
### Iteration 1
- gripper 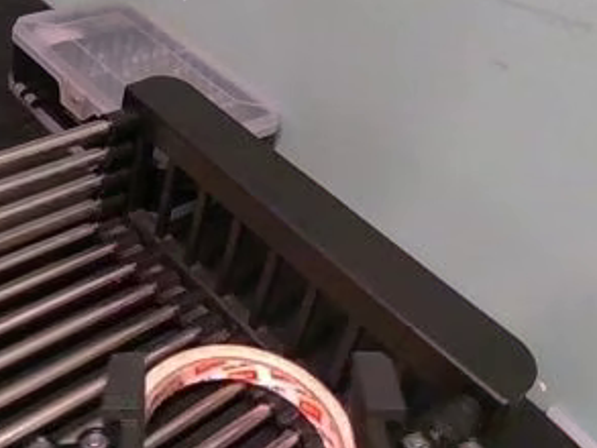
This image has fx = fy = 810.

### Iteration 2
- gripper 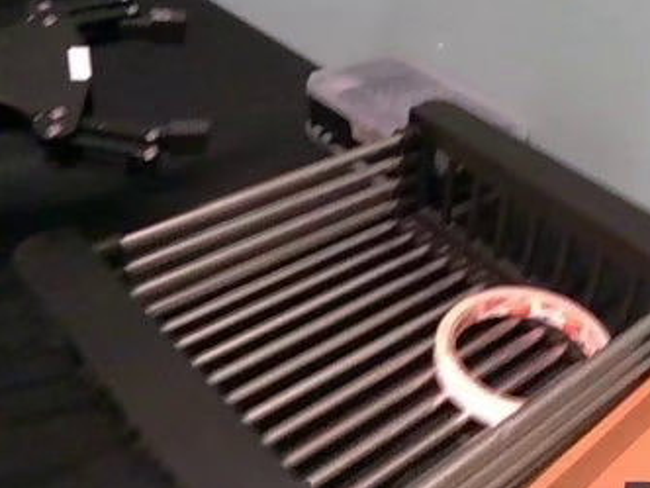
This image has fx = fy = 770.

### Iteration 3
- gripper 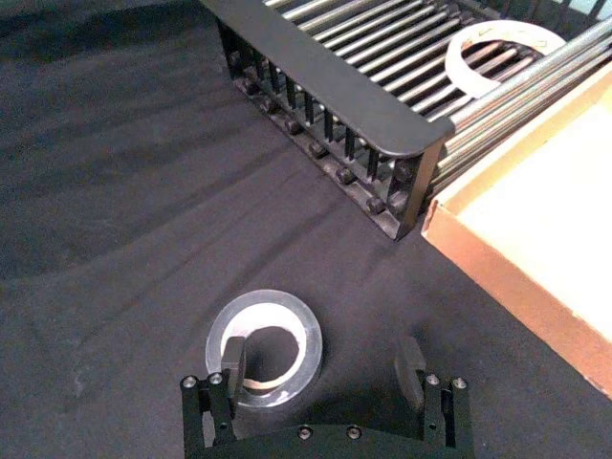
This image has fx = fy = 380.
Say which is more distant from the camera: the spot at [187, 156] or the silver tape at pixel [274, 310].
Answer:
the spot at [187, 156]
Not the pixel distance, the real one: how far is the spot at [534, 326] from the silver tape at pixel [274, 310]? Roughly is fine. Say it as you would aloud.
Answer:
fourteen centimetres
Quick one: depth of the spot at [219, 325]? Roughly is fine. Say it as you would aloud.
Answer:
nineteen centimetres
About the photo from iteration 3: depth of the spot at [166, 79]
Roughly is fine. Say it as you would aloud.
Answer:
thirty-five centimetres
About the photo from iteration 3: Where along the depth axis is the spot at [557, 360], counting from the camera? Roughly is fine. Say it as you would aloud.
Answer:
twenty centimetres
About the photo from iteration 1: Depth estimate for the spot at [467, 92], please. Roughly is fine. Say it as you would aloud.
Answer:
thirty-seven centimetres
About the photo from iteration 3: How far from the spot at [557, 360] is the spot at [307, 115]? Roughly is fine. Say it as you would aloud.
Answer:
twenty-one centimetres
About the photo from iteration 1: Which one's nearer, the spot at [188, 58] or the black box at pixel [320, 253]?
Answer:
the black box at pixel [320, 253]
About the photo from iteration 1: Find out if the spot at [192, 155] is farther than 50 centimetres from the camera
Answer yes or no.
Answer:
no
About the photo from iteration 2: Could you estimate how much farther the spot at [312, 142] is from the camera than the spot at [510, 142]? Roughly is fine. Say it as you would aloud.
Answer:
eighteen centimetres
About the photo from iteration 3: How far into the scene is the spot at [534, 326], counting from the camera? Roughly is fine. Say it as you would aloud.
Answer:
twenty centimetres
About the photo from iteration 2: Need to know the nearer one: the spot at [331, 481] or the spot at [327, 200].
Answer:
the spot at [331, 481]
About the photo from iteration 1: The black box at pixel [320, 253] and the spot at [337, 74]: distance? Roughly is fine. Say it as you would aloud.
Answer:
fourteen centimetres
